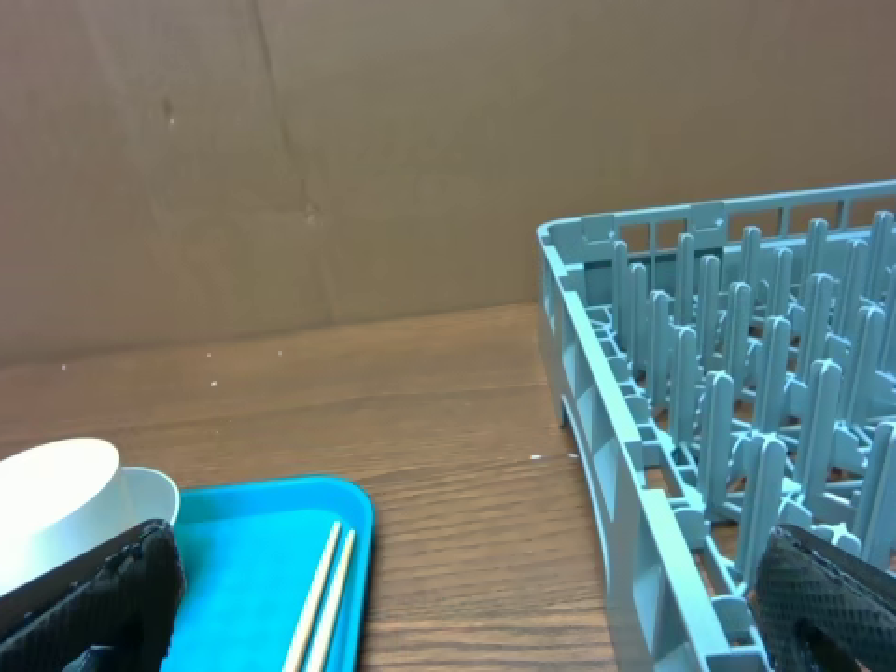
Q1. Camera-to-rack located at (771, 465) range? Roughly is fine.
A1. 23 cm

Q2. so is the rack located at (771, 465) left of the tool tip or what
Return a boolean.
A2. false

